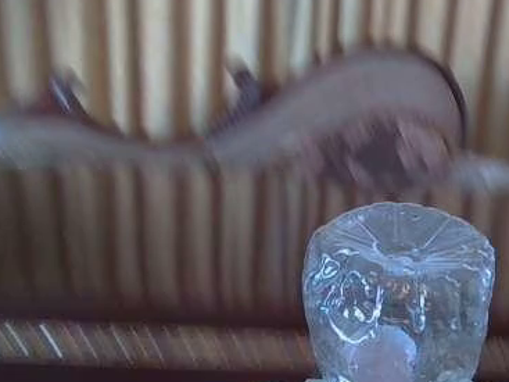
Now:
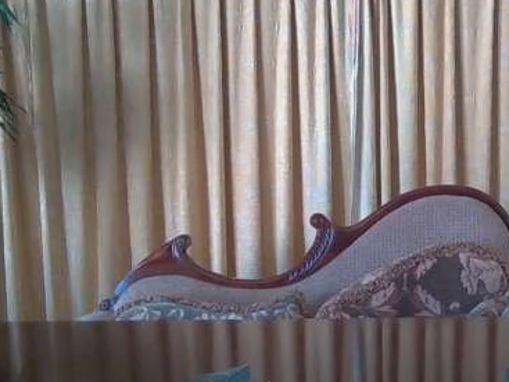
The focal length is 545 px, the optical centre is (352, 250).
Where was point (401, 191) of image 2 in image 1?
[342, 47]
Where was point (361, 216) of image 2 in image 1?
[293, 73]
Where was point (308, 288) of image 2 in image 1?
[225, 151]
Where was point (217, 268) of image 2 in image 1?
[119, 118]
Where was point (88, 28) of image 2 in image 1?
out of view
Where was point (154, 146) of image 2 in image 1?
out of view
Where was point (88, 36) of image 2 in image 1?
out of view
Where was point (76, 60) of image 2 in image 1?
out of view
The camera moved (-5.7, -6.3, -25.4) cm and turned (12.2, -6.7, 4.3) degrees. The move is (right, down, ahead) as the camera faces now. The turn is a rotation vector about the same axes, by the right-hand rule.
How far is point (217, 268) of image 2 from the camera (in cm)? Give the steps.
In image 1: (119, 118)
Lens distortion: small
Without the rotation = (119, 118) rotated by (-12.2, 6.7, -4.3) degrees = (191, 254)
Shift in x = 191 - 217 = -26 px
Pixels from centre = 191 - 352 = -161 px
Depth = (focal length * move right - pixels from centre * move ahead) / shift = (545 * (-5.7) - (-161) * (-25.4)) / (-26) = (-3106.5 - 4089.4) / (-26) = -7195.9 / (-26) = 276.8 cm
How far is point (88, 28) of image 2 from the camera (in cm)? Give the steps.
In image 1: out of view, so can't triangulate
Depth by eye ≈ 264.3 cm
